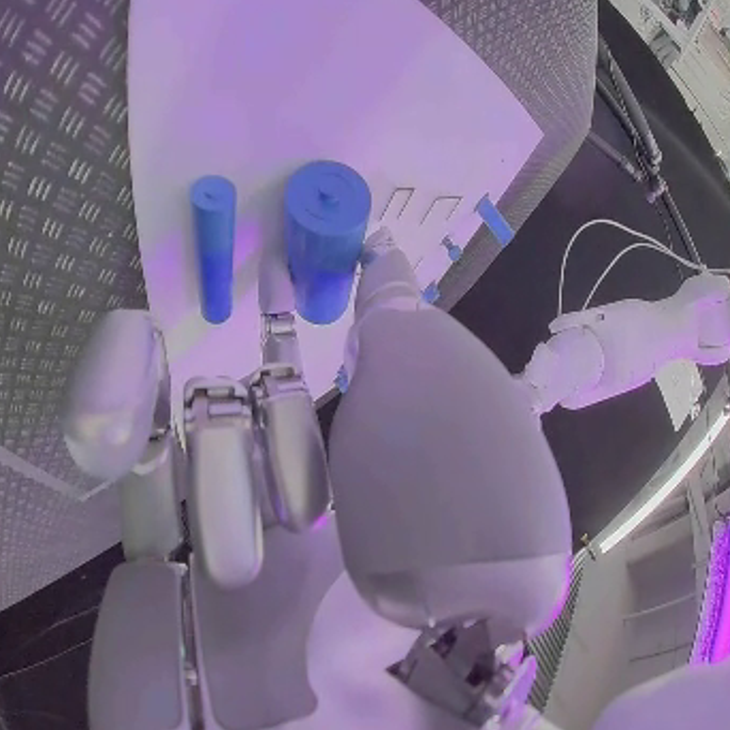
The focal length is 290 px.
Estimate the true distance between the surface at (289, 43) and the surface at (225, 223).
4.7cm
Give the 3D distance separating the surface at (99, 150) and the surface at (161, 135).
1.8cm
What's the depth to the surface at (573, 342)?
34.6cm
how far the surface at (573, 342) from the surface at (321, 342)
34.4cm
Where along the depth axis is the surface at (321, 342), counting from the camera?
25.5cm
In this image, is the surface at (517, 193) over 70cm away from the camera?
No
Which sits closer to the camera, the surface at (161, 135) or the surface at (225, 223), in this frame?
The surface at (161, 135)
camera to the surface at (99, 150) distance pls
4.5cm
